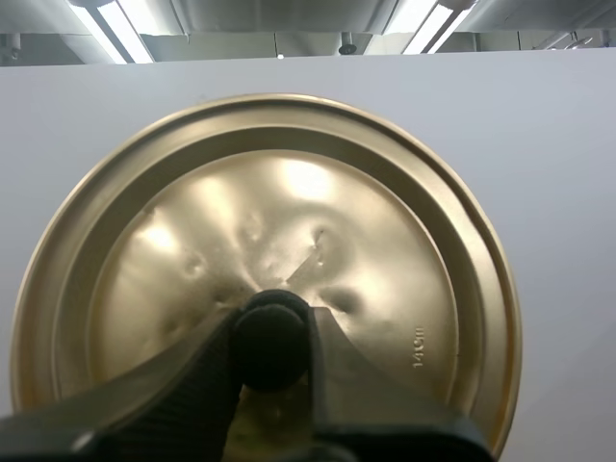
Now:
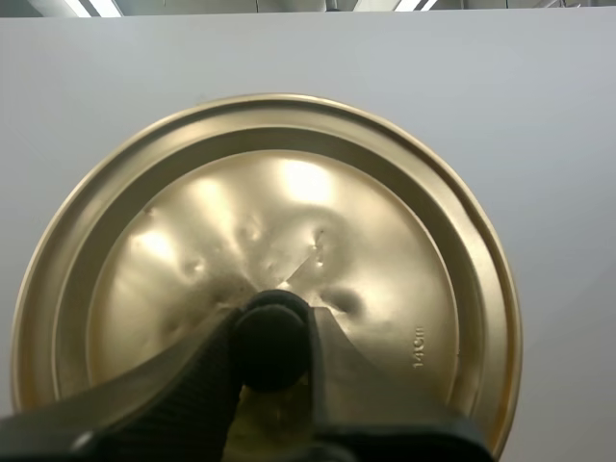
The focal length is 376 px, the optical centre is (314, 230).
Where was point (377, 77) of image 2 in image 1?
[386, 114]
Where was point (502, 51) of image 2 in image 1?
[507, 89]
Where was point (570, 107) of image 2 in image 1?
[575, 141]
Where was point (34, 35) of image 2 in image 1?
[67, 80]
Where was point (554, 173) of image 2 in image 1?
[563, 205]
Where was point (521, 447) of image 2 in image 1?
out of view
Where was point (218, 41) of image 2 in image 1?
[235, 83]
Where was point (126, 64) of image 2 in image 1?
[149, 105]
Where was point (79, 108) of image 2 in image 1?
[104, 145]
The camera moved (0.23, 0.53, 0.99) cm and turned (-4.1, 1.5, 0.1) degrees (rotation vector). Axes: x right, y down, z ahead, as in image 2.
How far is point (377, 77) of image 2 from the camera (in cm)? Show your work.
Match in image 1: (386, 114)
Lens distortion: small
Corrected for the turn = (386, 114) rotated by (4.1, -1.5, -0.1) degrees = (377, 84)
Disparity in y = 84 - 77 = 7 px, too small to triangulate
Estimated depth ≈ 41.0 cm
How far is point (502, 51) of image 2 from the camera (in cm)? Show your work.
Match in image 1: (507, 89)
Lens distortion: small
Corrected for the turn = (507, 89) rotated by (4.1, -1.5, -0.1) degrees = (500, 59)
Disparity in y = 59 - 51 = 8 px, too small to triangulate
Estimated depth ≈ 42.8 cm
